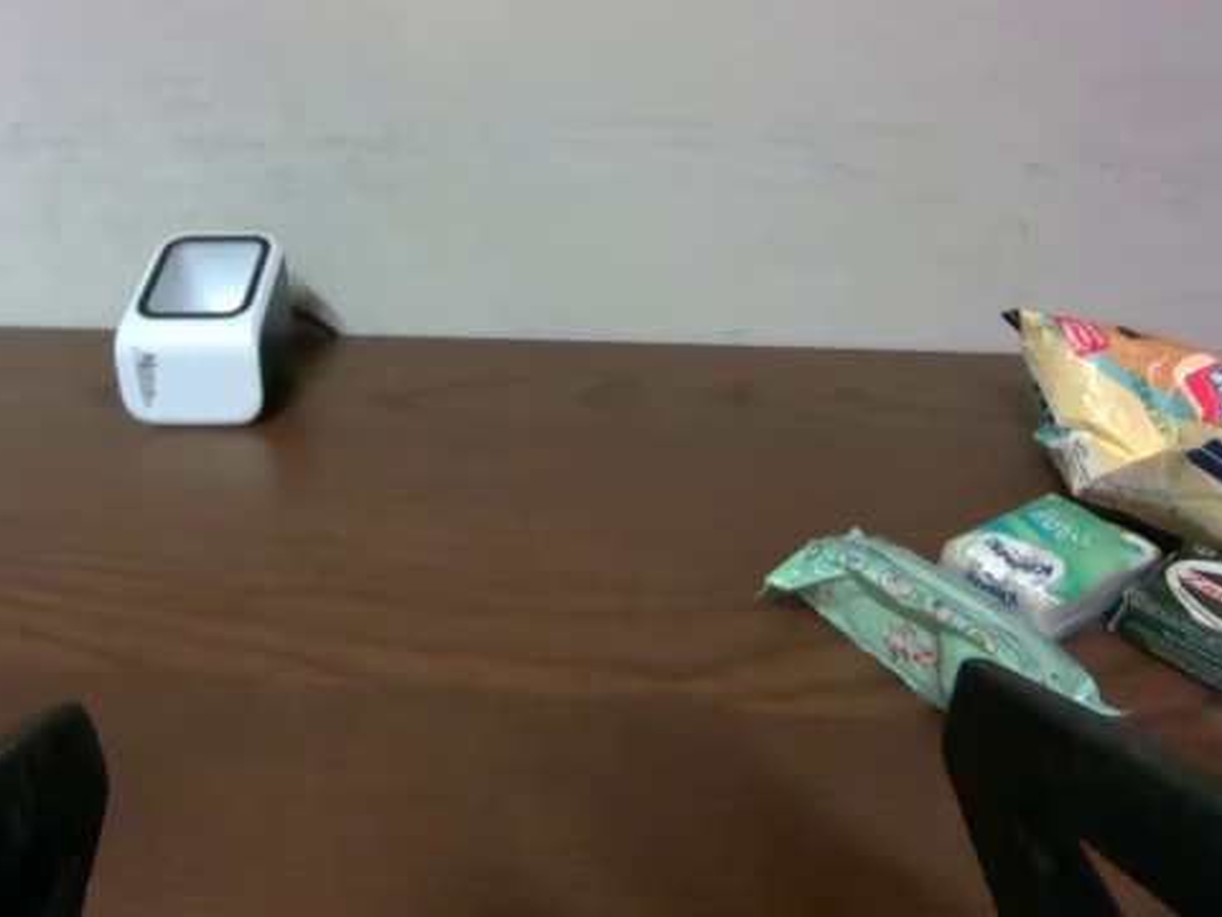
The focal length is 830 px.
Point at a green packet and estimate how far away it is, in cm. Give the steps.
Position in the image: (907, 610)
Edge pixels: (914, 691), (976, 592)
Apparent size = sqrt((976 - 914)^2 + (691 - 592)^2) = 117 px
Real size: about 4.4 cm
Distance from the camera = focal length * real size / apparent size = 830 * 4.4 / 117 = 31.2 cm
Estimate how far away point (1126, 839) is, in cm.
6.5
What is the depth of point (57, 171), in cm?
58.8
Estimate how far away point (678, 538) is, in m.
0.400
